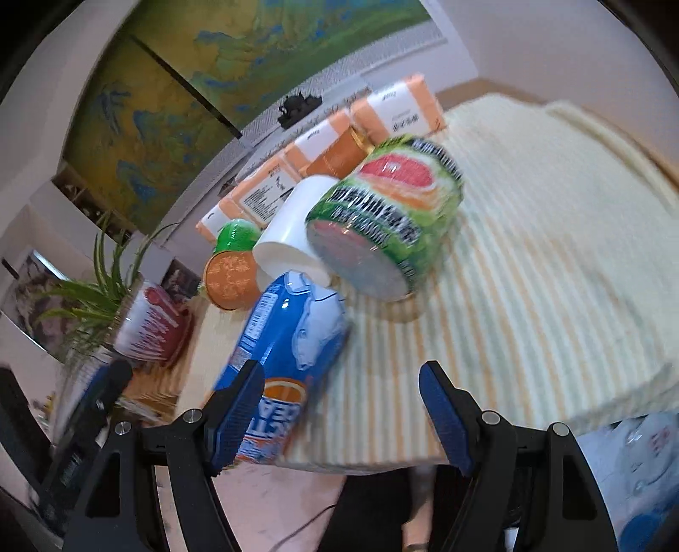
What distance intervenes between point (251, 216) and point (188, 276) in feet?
7.969

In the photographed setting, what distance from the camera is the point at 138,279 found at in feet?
1.225

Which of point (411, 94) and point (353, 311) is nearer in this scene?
point (353, 311)

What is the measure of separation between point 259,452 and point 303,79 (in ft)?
5.733

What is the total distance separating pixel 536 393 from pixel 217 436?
14.3cm

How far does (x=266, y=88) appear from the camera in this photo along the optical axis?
1.204 metres

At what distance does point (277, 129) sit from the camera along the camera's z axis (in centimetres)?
137.1

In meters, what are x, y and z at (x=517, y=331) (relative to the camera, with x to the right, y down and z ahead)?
(0.101, 0.021, 0.124)

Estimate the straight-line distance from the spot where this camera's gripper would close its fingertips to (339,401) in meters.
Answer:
0.054

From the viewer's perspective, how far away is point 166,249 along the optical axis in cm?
217.4

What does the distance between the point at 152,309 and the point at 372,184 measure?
16.89 inches

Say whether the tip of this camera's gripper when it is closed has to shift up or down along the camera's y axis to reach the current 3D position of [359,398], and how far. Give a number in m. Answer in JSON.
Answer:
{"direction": "down", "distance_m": 0.031}

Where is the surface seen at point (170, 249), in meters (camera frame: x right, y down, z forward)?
(-1.692, -0.445, 2.177)

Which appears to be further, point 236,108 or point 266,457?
point 236,108

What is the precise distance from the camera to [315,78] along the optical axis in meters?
1.174

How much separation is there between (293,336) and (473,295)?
0.116 m

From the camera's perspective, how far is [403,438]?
0.131 meters

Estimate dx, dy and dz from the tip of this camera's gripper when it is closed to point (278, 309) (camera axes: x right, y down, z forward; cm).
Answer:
(-3.9, -2.8, 2.5)

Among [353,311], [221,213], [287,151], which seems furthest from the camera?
[221,213]

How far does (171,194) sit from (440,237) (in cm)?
228.3

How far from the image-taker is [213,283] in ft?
0.874

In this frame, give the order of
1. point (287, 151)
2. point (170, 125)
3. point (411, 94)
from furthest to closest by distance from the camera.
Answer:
point (170, 125), point (287, 151), point (411, 94)

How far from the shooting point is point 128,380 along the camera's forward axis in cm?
12.1

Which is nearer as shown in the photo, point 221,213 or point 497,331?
point 497,331

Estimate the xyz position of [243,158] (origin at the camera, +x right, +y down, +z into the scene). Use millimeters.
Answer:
(-678, -950, 1562)

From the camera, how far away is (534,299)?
0.413 ft

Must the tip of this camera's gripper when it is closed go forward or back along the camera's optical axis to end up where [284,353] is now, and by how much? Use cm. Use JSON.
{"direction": "forward", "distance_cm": 2.0}
